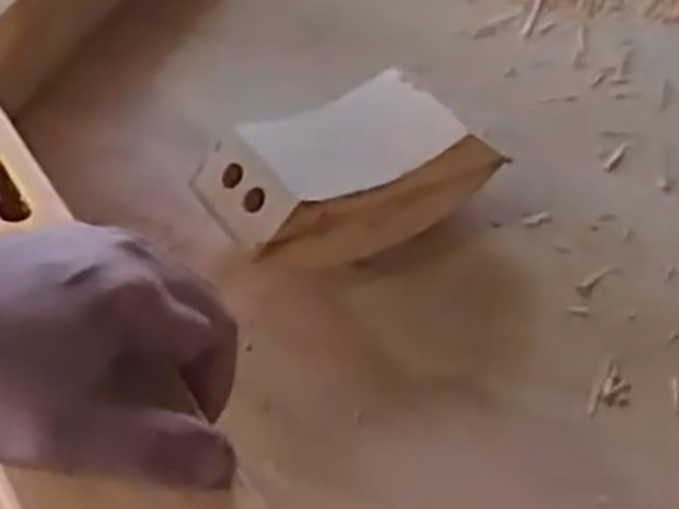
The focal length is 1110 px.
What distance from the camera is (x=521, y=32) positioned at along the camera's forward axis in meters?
0.782

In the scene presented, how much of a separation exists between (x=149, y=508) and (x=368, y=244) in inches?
10.87

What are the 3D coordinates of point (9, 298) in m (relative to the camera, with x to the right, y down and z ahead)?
(-0.115, 0.016, 0.378)

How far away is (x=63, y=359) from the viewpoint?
14.55 inches

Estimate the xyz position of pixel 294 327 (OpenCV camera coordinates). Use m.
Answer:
(-0.024, 0.039, 0.590)

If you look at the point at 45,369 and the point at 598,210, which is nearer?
the point at 45,369

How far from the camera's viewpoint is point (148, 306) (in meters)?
0.390

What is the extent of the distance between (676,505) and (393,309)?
171 mm

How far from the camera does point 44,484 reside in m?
0.380

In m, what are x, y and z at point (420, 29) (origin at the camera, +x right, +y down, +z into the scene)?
(0.057, -0.158, 0.782)

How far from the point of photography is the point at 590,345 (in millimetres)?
585

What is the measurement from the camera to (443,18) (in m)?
0.793

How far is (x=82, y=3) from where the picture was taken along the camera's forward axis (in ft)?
2.516

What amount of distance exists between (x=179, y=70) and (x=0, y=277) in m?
0.383

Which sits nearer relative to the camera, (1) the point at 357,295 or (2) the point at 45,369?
(2) the point at 45,369

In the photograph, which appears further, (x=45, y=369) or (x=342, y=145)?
(x=342, y=145)

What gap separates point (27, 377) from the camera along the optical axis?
1.205ft

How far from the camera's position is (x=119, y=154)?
0.705 metres

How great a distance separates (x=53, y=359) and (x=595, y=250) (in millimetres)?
359

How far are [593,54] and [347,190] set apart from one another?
0.851 ft

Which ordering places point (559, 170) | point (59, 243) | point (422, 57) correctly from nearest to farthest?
point (59, 243)
point (559, 170)
point (422, 57)

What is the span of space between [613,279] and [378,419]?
0.160m

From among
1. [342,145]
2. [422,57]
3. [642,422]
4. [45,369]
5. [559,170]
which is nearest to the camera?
[45,369]
